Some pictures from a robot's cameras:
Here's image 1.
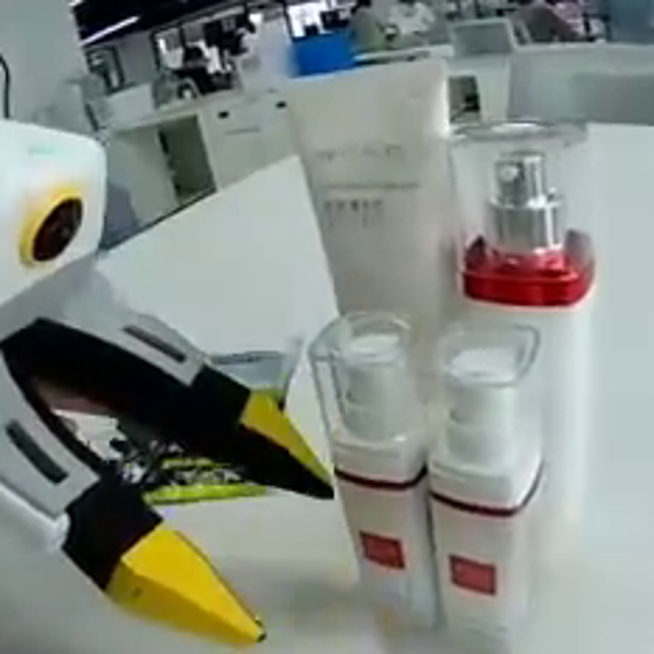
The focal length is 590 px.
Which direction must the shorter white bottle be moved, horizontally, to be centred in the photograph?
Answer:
left
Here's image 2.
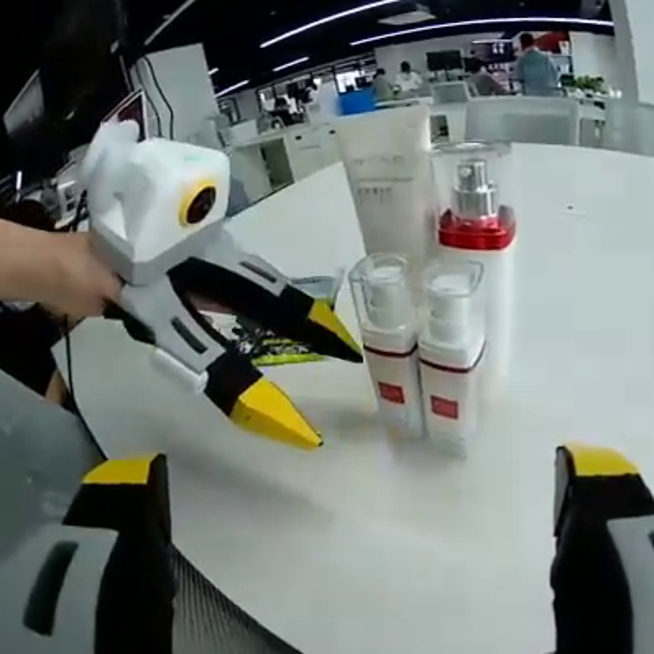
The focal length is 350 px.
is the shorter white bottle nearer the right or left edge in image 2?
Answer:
right
